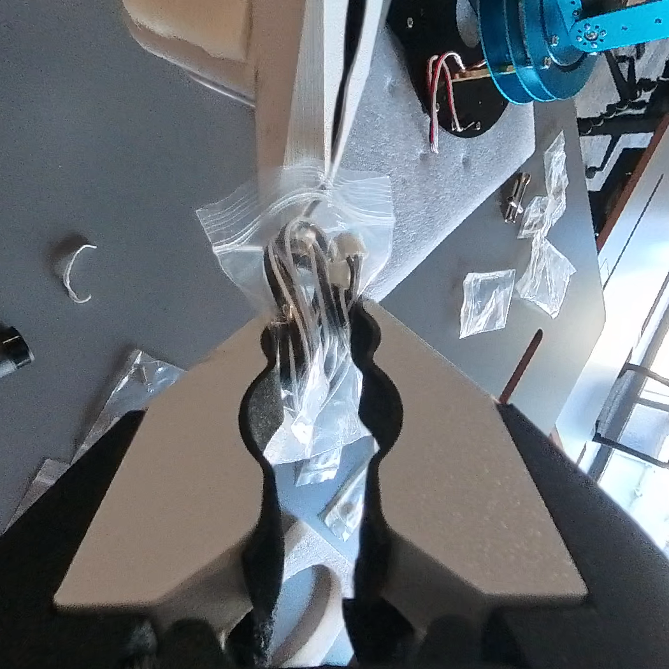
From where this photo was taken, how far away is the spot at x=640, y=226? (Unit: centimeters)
197.7cm.
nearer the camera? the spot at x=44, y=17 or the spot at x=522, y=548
The spot at x=522, y=548.
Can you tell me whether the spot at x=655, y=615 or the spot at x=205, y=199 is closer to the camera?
The spot at x=655, y=615.
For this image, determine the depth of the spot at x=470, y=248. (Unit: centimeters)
45.3cm.
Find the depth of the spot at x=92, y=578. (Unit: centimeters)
6.5cm.
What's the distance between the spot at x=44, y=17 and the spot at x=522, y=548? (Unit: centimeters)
24.5cm.
